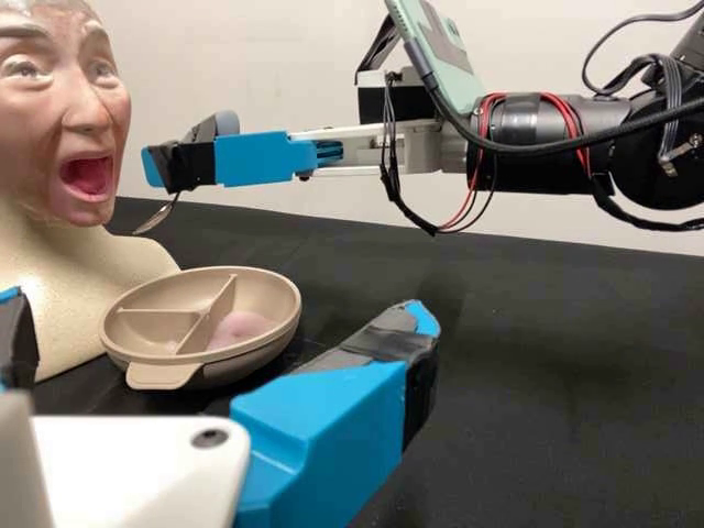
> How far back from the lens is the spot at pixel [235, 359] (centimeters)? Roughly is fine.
Depth: 41 centimeters.
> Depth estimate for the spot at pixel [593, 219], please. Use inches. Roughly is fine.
Approximately 28 inches.
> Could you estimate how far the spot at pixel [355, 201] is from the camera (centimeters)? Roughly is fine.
Maybe 84 centimeters.
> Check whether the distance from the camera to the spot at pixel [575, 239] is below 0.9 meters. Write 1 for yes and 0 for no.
1
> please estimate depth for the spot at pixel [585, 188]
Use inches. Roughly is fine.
Its depth is about 12 inches.
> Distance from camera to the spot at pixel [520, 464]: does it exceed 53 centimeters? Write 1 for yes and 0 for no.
0
